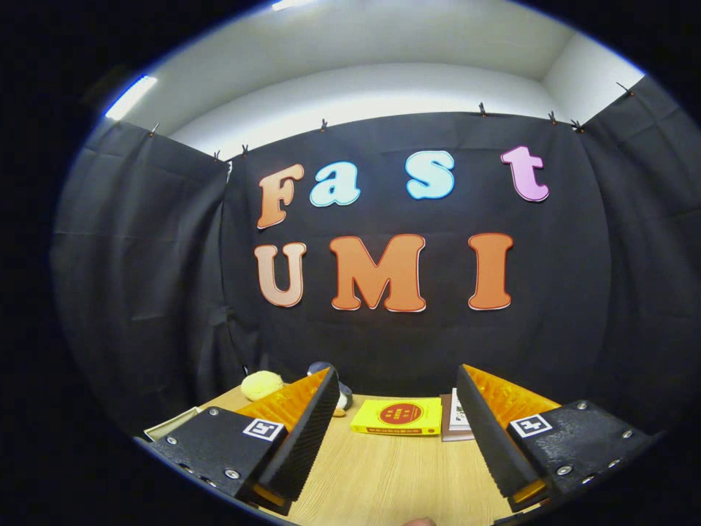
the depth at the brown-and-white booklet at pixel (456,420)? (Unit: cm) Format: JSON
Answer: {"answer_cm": 44.4}
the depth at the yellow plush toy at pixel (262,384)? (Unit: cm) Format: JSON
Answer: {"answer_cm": 70.2}
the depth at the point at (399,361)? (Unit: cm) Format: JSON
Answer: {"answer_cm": 82.7}
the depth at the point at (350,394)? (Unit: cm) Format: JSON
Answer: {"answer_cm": 70.5}
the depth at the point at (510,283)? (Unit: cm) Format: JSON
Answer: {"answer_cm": 68.9}
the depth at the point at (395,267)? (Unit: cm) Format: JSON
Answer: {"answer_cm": 84.9}
